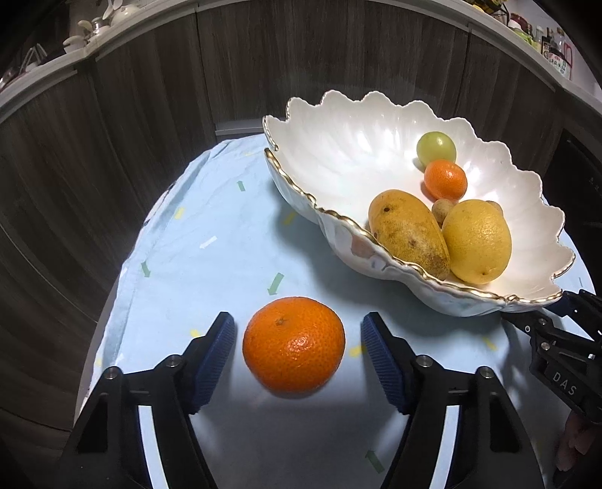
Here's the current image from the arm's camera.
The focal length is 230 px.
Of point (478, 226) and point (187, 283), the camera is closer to point (478, 226).
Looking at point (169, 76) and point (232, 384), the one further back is point (169, 76).
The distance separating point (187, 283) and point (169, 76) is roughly 55.0 cm.
